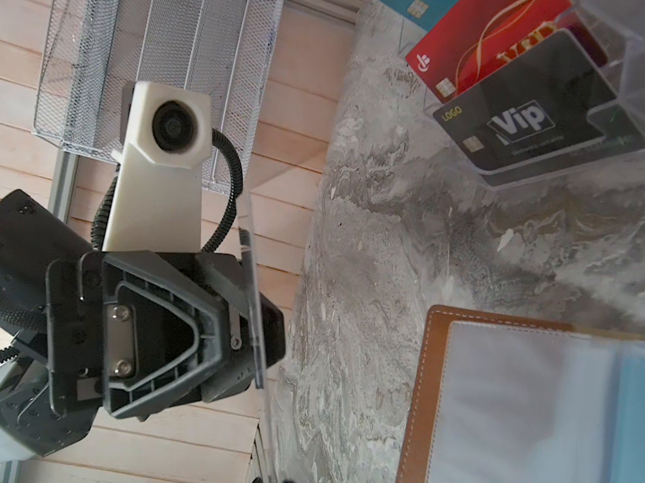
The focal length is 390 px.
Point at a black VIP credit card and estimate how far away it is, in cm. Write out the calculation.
Pixel: (520, 116)
Endpoints: (500, 68), (566, 168)
Size in pixels = sqrt((566 - 500)^2 + (168 - 68)^2) = 120 px
True size: about 5.4 cm
Distance = focal length * true size / size in pixels = 390 * 5.4 / 120 = 17.6 cm
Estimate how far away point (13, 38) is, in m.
0.65
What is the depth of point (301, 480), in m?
0.46
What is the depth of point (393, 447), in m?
0.28
